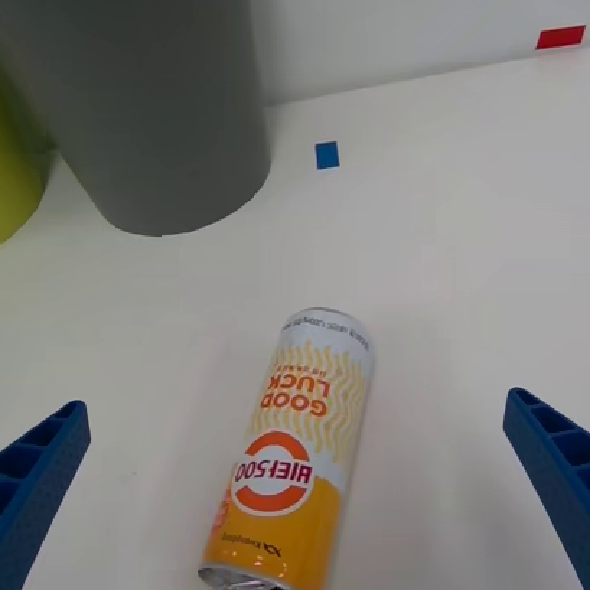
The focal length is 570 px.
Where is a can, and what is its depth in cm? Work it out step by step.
Position in the image: (287, 460)
Opposite edges: (246, 444), (351, 473)
Size in the image = sqrt((351 - 246)^2 + (473 - 444)^2) = 109 px
Physical size ≈ 5.0 cm
Distance = focal length * physical size / size in the image = 570 * 5.0 / 109 = 26.1 cm
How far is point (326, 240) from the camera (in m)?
0.415
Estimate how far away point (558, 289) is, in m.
0.349
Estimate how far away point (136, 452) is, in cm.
31.6
